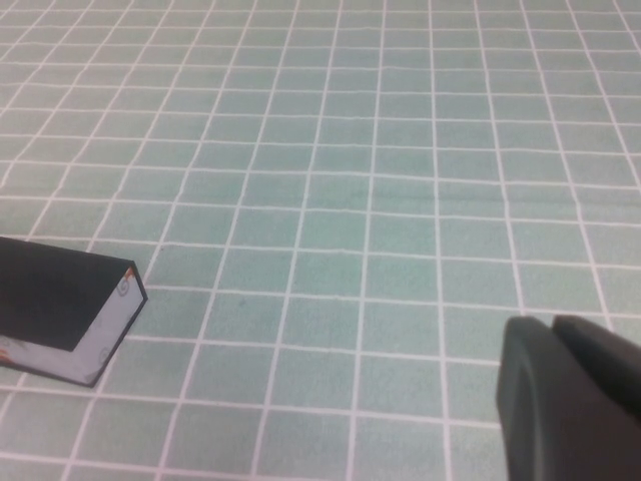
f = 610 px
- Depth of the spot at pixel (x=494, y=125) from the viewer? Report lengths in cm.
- Around 50.7 cm
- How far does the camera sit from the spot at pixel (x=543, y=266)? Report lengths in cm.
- Around 39.7 cm
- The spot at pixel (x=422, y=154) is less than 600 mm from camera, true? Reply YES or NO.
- YES
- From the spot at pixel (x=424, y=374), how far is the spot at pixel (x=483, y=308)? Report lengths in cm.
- Around 6.2 cm
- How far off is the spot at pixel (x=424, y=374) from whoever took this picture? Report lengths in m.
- Around 0.344 m
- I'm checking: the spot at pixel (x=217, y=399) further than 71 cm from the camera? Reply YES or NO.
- NO
